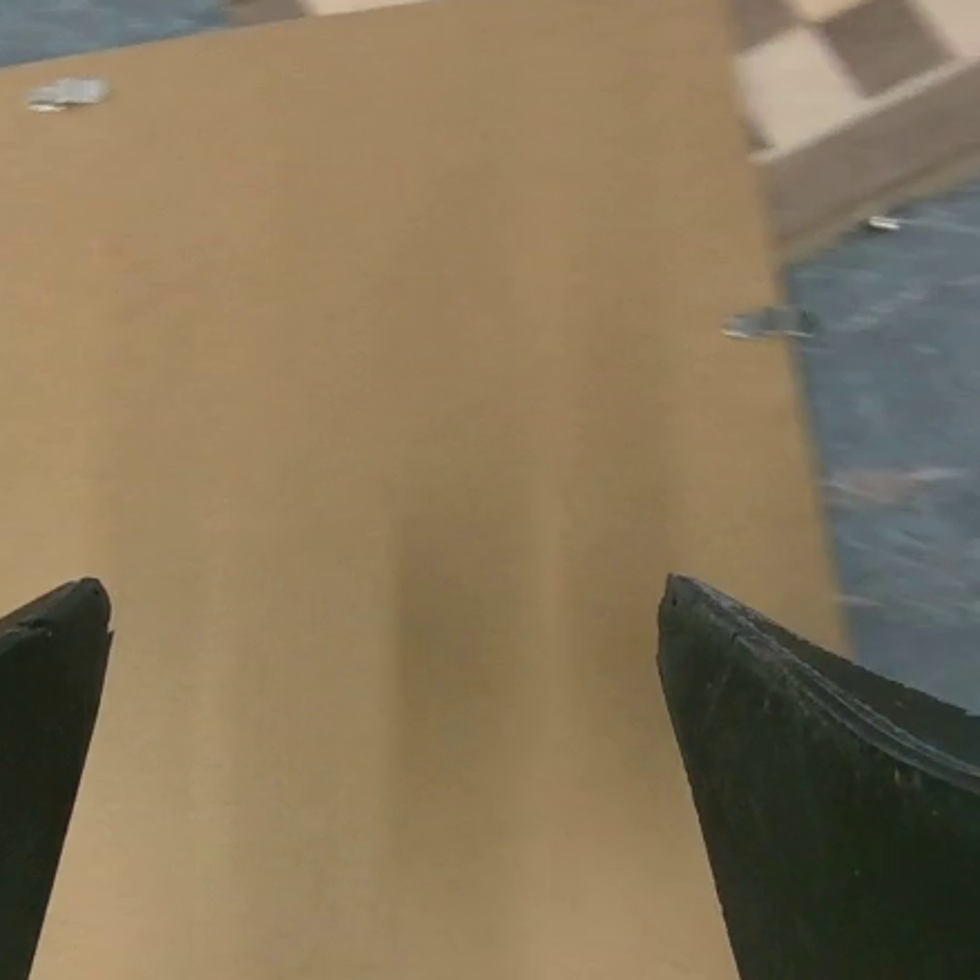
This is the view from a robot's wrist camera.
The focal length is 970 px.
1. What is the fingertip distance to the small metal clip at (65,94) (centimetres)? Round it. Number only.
21
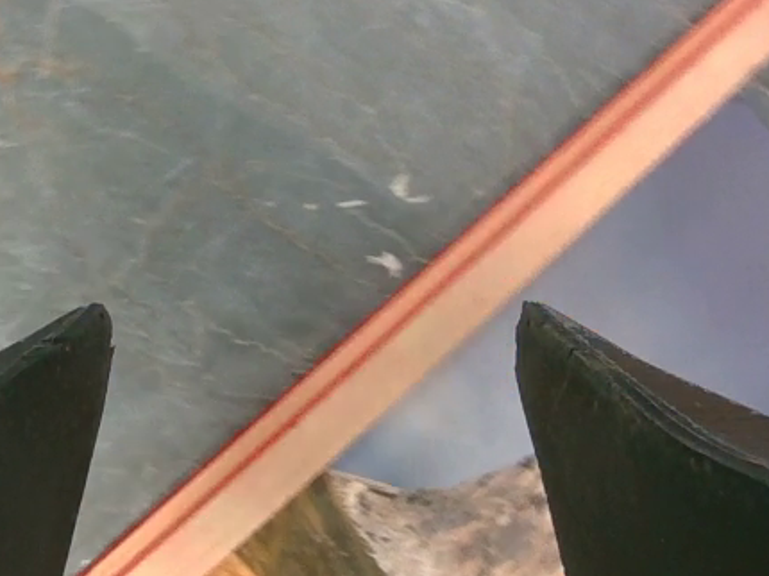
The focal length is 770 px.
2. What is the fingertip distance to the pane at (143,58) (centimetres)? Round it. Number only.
13
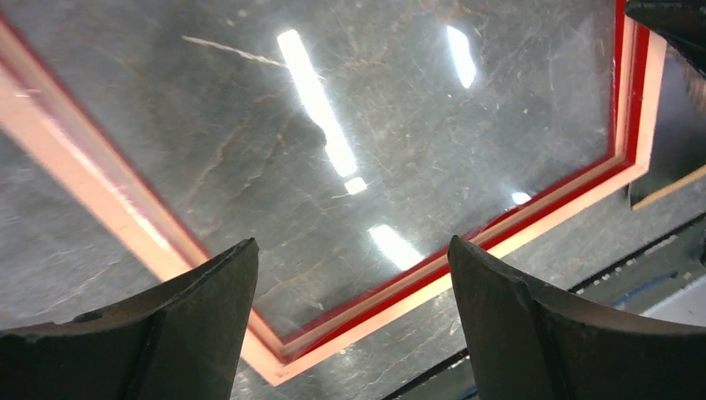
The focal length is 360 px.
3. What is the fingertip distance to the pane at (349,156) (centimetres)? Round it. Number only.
8
